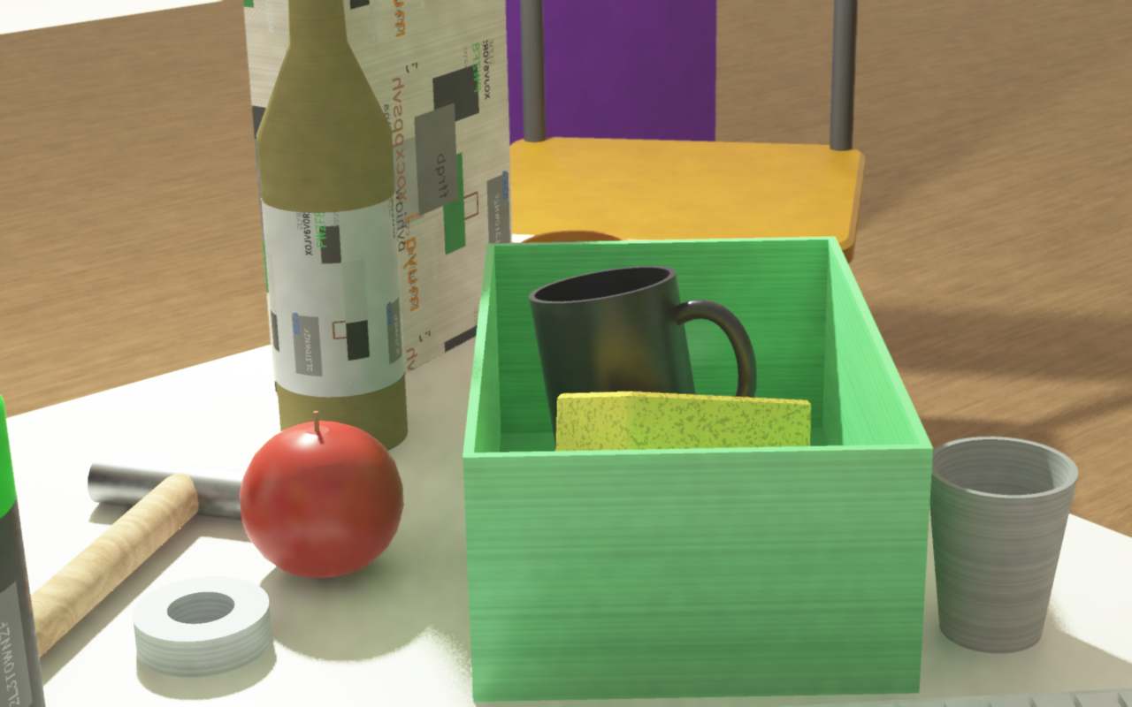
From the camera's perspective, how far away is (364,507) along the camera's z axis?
92.5 cm

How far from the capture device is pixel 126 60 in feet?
16.612

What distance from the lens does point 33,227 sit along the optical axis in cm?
363.5

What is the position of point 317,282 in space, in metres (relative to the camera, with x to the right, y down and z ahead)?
(-0.139, -0.040, 1.056)

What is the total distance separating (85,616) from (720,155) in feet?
4.786

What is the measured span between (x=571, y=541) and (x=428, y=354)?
439 mm

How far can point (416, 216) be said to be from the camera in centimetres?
119.9

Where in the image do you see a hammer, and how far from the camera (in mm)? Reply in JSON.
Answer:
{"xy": [133, 535], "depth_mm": 958}

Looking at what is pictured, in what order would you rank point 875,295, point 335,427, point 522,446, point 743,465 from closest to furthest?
point 743,465 < point 335,427 < point 522,446 < point 875,295

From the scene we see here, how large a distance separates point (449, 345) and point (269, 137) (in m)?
0.260

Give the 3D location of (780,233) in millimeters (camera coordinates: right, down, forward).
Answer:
(225, -126, 1977)

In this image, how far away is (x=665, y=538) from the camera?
81.6cm

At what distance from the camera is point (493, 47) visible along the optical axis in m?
1.239

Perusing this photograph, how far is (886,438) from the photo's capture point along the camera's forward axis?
2.926 feet

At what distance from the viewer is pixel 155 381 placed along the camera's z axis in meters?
1.217

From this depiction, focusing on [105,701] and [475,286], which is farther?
[475,286]

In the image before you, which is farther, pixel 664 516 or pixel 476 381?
pixel 476 381

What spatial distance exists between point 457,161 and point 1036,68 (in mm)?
3801
